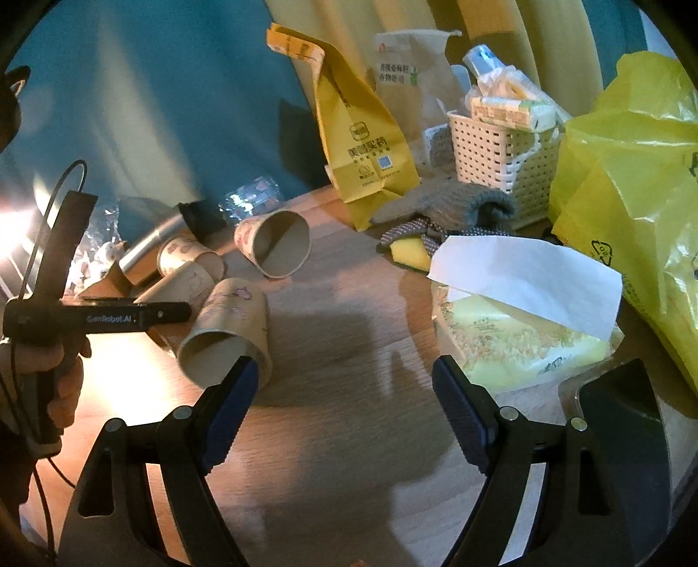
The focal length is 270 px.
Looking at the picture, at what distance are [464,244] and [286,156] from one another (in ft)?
1.278

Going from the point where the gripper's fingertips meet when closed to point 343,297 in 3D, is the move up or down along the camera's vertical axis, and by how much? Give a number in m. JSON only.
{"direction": "up", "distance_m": 0.025}

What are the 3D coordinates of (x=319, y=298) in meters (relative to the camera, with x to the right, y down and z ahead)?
(-0.025, 0.012, 0.255)

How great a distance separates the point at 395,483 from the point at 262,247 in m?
0.272

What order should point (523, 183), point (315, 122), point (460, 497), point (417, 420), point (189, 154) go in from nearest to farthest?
point (460, 497)
point (417, 420)
point (523, 183)
point (189, 154)
point (315, 122)

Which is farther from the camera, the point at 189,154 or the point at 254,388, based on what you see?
the point at 189,154

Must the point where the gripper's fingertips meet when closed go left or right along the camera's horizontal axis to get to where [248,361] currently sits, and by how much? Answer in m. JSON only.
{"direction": "left", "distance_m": 0.043}

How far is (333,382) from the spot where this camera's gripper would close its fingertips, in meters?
0.068

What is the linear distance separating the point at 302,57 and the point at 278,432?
0.399 metres

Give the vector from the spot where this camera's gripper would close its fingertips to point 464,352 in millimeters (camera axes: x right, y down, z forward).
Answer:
(61, -1, 0)

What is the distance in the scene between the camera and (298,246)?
300 mm

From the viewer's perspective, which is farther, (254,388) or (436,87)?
(436,87)

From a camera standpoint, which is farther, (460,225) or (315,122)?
(315,122)

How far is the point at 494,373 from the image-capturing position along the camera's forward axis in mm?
125

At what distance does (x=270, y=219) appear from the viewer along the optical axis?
286 mm

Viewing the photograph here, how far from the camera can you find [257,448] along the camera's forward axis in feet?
0.525

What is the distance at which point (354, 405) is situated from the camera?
0.170 meters

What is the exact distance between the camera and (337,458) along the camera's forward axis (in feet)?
0.476

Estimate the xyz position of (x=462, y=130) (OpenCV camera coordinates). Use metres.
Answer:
(0.119, -0.159, 0.225)

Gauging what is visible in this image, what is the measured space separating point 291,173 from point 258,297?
0.315 meters

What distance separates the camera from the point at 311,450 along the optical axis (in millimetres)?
153

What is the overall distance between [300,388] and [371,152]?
0.793ft

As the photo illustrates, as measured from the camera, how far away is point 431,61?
0.219 m

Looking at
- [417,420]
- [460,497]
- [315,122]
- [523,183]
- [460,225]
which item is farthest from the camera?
[315,122]

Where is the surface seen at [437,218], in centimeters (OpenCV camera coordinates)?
(7.3, -5.4, 20.2)

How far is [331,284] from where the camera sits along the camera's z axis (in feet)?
0.872

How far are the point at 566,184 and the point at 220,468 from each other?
1.064ft
